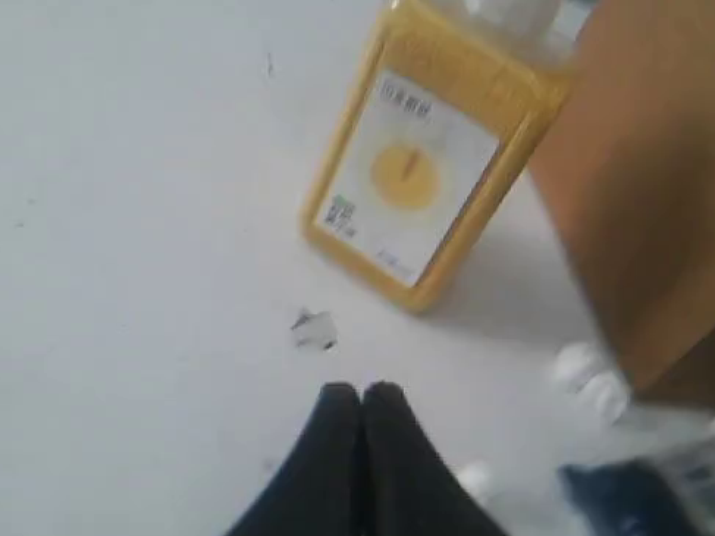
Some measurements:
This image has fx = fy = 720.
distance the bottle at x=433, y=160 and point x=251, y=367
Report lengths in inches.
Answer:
Roughly 4.4 in.
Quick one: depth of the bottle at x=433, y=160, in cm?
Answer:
About 29.5 cm.
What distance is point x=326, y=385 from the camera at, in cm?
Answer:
The camera is 28.3 cm from point x=326, y=385.
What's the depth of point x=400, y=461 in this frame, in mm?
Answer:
Close to 91 mm.
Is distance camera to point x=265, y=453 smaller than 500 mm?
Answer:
yep
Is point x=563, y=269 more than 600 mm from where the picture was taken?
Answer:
nope
